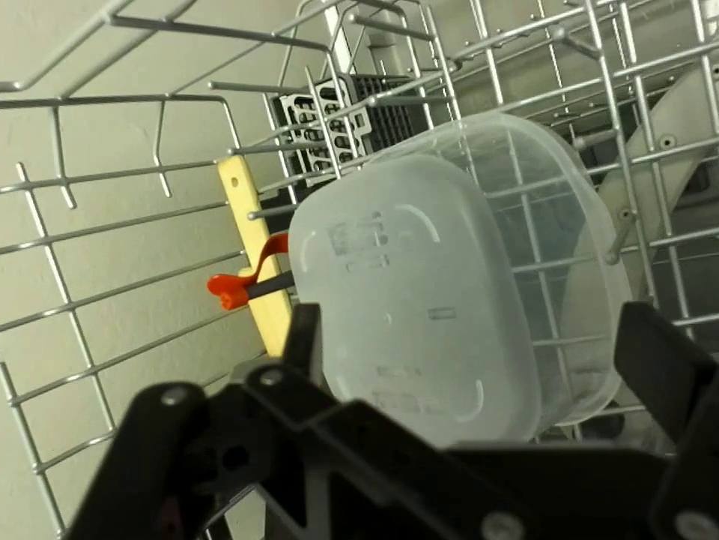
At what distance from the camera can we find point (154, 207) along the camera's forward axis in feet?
1.718

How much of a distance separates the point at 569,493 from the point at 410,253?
0.165 m

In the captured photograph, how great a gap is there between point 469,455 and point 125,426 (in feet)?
0.202

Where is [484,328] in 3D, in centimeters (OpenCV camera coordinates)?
(5.3, 2.4, 23.0)

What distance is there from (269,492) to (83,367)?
416mm

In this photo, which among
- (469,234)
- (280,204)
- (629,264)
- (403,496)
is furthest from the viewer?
(280,204)

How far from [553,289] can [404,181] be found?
89 millimetres

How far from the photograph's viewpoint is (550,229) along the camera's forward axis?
257 mm

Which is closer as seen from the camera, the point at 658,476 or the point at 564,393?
the point at 658,476

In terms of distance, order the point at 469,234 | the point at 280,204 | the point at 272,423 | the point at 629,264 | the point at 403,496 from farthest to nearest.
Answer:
1. the point at 280,204
2. the point at 629,264
3. the point at 469,234
4. the point at 272,423
5. the point at 403,496

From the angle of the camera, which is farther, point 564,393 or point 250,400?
point 564,393

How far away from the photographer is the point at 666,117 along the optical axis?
28.4 cm

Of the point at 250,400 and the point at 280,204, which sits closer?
the point at 250,400

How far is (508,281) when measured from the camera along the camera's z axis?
0.221 metres

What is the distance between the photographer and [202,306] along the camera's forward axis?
22.09 inches

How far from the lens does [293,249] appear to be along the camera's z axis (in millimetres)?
298

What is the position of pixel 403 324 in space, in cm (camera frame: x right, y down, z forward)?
(2.1, 2.6, 25.8)

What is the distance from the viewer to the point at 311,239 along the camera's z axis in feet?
0.939

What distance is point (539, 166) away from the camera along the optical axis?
25.7cm

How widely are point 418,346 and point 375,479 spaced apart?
177 millimetres

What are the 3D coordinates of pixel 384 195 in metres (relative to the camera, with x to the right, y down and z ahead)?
(0.011, -0.034, 0.246)

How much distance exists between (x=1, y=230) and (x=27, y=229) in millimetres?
18

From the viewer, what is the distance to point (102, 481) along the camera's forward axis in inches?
3.40
